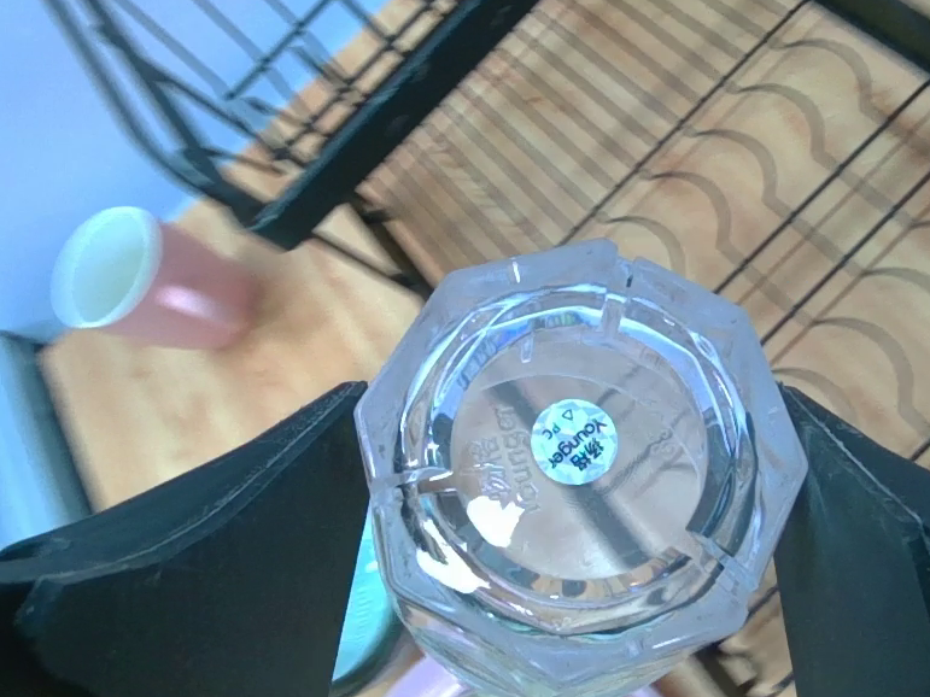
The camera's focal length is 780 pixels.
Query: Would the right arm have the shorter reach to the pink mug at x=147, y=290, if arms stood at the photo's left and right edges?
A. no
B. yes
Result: A. no
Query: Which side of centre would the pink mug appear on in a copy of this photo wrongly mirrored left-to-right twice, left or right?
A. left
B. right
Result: A. left
